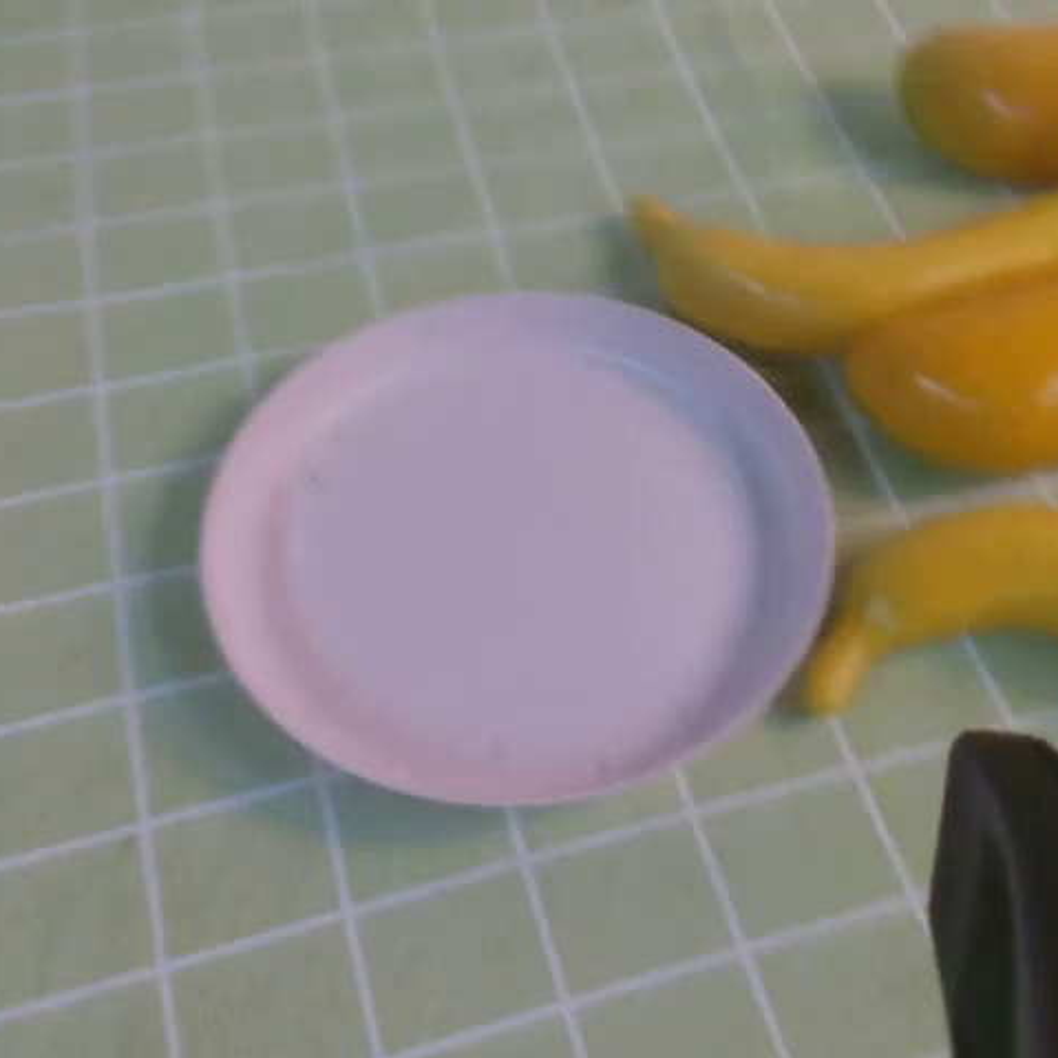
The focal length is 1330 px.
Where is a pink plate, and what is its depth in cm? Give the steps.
Position in the image: (513, 544)
Endpoints: (199, 549), (833, 549)
Span in the image = 833 - 199 = 634 px
Real span ≈ 18.9 cm
Depth = focal length · real span / span in the image = 1330 · 18.9 / 634 = 39.6 cm
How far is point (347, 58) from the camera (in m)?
0.560
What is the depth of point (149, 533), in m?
0.421
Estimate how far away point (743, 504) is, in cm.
42.5
